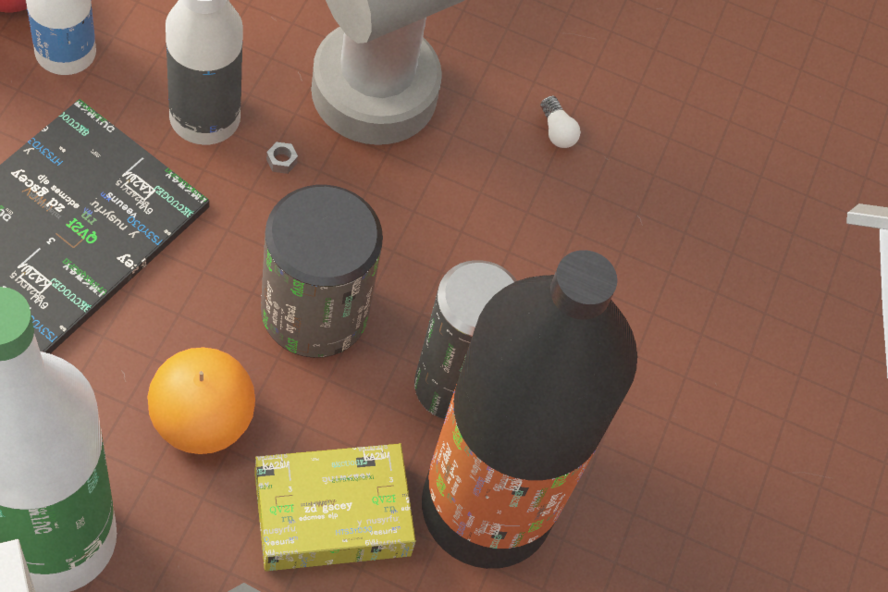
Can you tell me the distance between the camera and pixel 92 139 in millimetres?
1107

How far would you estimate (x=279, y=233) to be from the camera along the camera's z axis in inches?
38.41

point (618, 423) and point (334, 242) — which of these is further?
point (618, 423)

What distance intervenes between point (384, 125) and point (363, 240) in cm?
16.7

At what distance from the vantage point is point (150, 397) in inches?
38.81

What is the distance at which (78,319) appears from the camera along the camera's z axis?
40.98 inches

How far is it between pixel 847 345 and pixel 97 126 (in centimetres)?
55.8

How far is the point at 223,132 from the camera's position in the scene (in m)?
1.123

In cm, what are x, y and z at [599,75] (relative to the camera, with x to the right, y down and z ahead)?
(12.0, -17.0, 120.5)

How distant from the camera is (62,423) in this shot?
2.595ft

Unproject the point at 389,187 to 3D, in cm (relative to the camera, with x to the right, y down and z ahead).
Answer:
(-3.9, -7.9, 113.2)

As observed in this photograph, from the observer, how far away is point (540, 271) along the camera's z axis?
1.115m

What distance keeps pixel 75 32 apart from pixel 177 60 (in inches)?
3.97

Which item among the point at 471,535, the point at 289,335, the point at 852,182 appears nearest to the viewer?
the point at 471,535

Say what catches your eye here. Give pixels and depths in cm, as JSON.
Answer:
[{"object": "box", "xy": [333, 507], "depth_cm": 98.0}, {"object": "bulb", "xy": [560, 124], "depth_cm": 115.1}]

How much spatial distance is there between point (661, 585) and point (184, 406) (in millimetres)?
328

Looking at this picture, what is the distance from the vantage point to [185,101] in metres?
1.086

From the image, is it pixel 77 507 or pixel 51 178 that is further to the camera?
pixel 51 178
